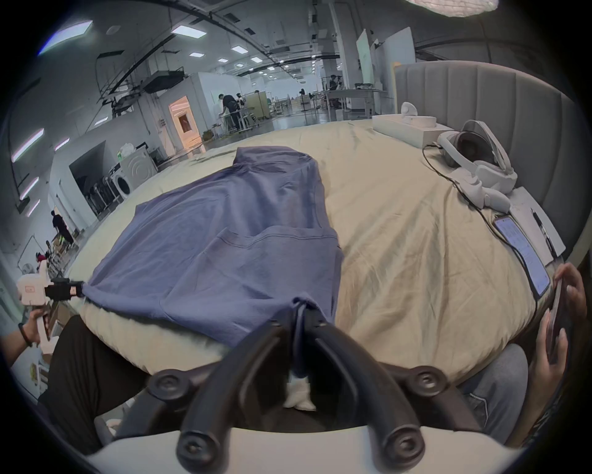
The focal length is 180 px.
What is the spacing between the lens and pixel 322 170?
378 mm

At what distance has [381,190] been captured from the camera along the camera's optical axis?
11.23 inches

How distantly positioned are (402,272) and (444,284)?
5.3cm

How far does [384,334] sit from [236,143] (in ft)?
3.481

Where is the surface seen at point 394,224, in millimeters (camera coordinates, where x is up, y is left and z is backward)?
(18, -138, -221)

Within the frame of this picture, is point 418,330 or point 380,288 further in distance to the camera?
point 380,288

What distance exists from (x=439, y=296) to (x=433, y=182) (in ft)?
0.859

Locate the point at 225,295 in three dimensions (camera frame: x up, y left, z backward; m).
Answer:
(-0.061, 0.075, -0.171)

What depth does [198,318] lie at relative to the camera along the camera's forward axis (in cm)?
14.5

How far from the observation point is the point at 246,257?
0.679ft

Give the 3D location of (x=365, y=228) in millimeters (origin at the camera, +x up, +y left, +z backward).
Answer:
(11, -94, -226)

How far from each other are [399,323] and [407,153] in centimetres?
47.3

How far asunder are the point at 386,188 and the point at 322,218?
0.150 m

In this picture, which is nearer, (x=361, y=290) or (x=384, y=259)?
(x=361, y=290)

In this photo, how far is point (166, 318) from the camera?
16.1cm

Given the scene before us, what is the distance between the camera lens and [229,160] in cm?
61.5

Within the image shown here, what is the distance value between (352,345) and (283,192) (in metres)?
0.280

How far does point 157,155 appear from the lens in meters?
5.306

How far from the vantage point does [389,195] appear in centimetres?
27.1

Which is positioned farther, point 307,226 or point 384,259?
point 307,226

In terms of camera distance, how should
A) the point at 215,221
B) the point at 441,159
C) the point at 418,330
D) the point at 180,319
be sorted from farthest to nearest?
the point at 441,159 > the point at 215,221 > the point at 180,319 > the point at 418,330

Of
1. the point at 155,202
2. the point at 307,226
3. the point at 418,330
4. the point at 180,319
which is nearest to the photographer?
the point at 418,330

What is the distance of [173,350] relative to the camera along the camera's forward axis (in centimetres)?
14.3
